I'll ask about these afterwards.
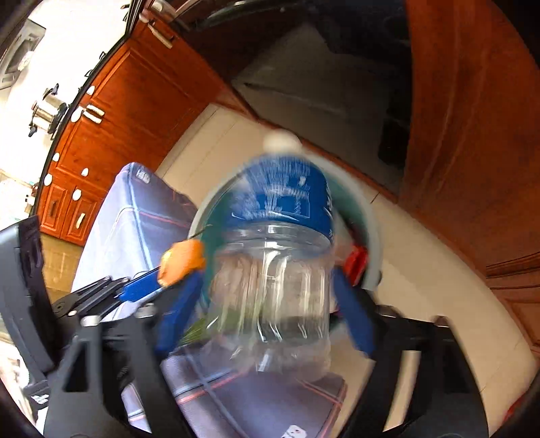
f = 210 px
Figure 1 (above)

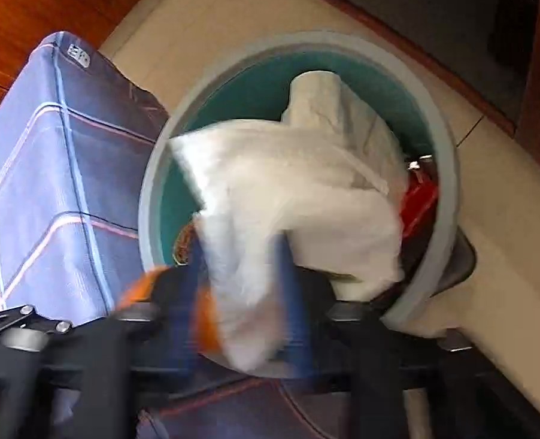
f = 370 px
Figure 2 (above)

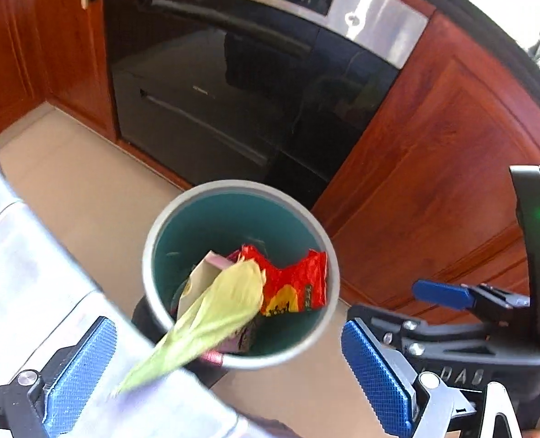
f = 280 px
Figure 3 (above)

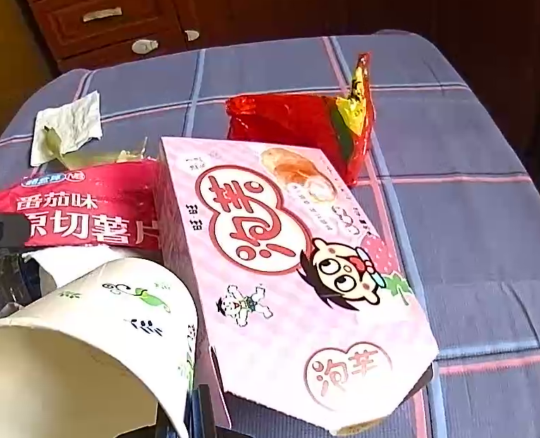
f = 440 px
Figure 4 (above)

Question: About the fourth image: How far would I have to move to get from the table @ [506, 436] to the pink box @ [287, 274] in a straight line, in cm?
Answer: 15.7

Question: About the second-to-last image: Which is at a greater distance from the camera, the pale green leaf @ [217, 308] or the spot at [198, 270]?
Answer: spot at [198, 270]

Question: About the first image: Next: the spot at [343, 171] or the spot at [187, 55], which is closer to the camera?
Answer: spot at [343, 171]

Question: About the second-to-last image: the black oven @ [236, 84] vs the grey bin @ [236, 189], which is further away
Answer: black oven

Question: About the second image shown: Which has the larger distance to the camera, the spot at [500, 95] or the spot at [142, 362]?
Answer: spot at [500, 95]

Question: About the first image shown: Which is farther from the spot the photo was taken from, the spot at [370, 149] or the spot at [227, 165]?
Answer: spot at [227, 165]

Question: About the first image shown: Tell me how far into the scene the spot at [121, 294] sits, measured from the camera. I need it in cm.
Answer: 13.3

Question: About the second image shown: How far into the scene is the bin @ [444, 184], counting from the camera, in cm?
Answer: 17.8

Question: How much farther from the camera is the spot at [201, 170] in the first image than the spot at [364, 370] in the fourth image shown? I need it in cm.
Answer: 81.1

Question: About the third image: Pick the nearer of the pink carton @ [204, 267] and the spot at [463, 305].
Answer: spot at [463, 305]

